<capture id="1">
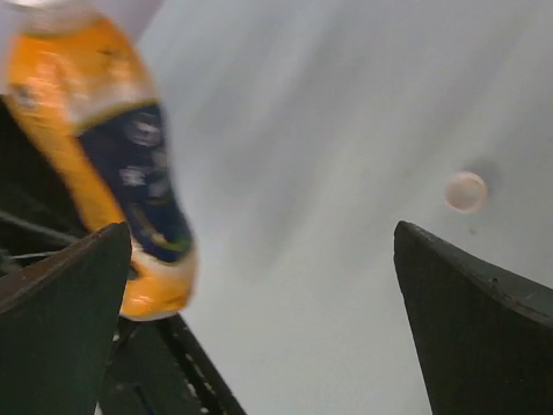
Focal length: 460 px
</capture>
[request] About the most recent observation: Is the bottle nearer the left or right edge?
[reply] left
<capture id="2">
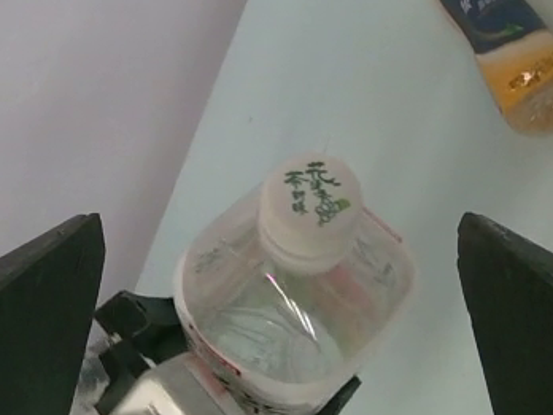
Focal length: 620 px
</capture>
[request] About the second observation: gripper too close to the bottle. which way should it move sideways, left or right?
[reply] left
